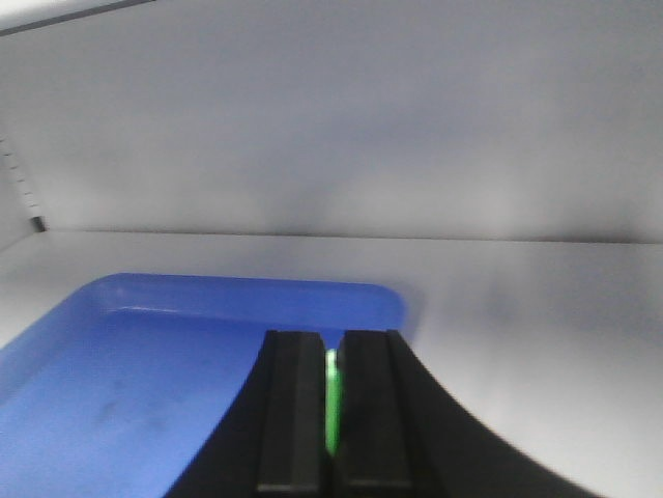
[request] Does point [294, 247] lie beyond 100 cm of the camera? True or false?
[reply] false
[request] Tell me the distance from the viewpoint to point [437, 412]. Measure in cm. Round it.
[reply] Depth: 9 cm.
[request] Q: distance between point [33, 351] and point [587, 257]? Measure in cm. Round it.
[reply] Estimated: 47 cm.
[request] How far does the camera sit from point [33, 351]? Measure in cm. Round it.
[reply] The depth is 43 cm.
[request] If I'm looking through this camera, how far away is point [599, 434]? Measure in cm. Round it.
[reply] Maybe 29 cm.
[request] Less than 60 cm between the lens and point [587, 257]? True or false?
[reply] true
